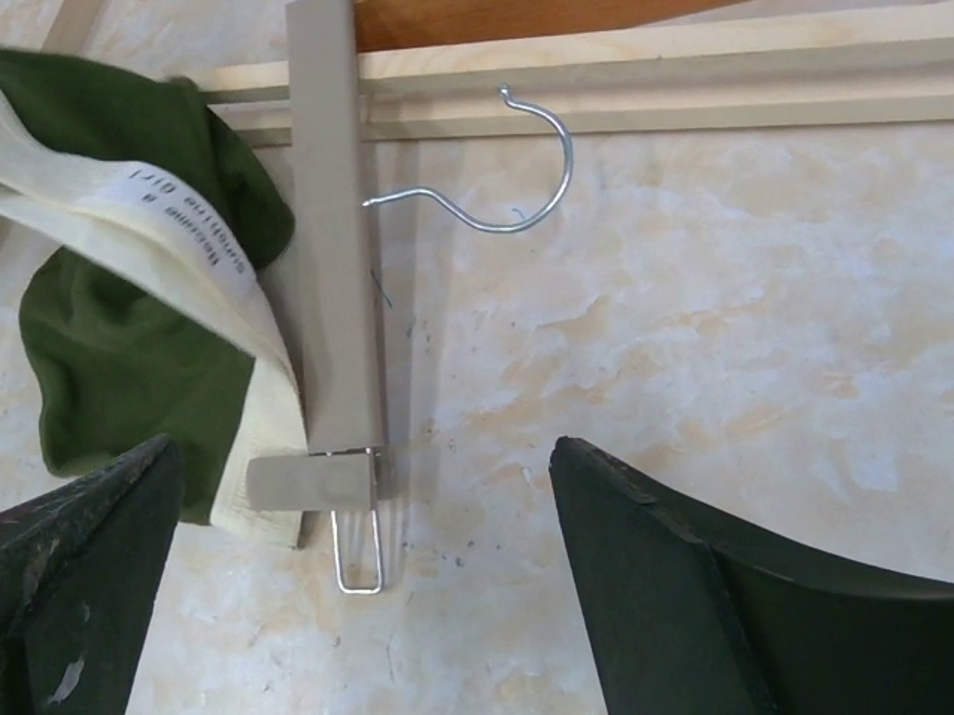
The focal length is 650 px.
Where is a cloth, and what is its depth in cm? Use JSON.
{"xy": [84, 192], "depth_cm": 21.6}
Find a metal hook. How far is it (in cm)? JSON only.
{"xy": [517, 105], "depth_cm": 26.5}
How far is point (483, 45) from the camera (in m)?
0.249
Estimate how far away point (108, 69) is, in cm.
26.4
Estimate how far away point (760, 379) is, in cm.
21.4
